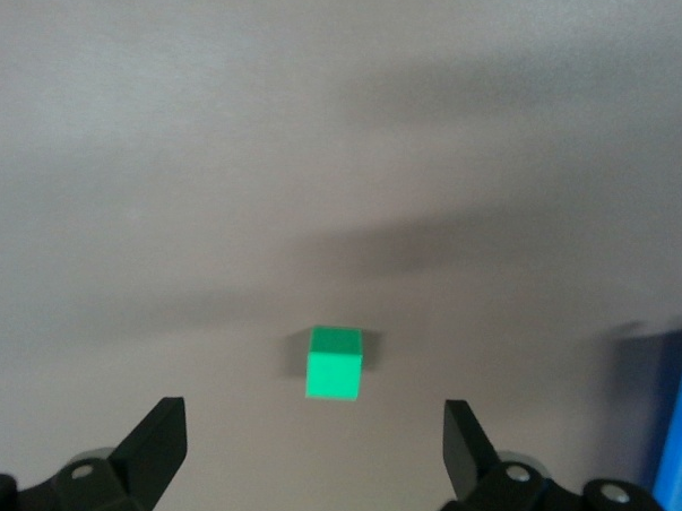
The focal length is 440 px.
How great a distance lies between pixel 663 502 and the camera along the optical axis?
0.31m

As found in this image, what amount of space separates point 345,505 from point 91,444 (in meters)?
0.20

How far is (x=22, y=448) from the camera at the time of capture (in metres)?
0.33

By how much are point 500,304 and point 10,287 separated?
0.32 metres

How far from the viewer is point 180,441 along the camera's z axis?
0.15m

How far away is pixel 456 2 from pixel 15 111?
0.815 ft

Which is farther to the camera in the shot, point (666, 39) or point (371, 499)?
point (371, 499)

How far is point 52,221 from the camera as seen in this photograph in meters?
0.27

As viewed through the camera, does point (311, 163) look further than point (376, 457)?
No

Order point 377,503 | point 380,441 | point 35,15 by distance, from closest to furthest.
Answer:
point 35,15, point 380,441, point 377,503

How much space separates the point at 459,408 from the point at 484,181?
0.16 meters

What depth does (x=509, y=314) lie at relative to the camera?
292mm

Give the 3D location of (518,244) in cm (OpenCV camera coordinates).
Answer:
(11.2, -0.7, 27.5)

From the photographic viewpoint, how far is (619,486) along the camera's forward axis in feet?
0.31

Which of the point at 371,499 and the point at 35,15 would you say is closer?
the point at 35,15

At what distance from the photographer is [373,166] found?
258mm

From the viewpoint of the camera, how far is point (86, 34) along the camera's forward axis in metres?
0.23

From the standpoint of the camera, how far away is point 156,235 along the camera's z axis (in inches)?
10.66

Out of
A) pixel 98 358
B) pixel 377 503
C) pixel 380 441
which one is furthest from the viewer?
pixel 377 503

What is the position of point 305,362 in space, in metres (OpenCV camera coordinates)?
(-0.024, 0.074, 0.302)

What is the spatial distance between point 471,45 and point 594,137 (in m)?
0.09

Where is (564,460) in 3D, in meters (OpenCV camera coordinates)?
(0.173, 0.159, 0.333)

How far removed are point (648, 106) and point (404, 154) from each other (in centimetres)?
14.1
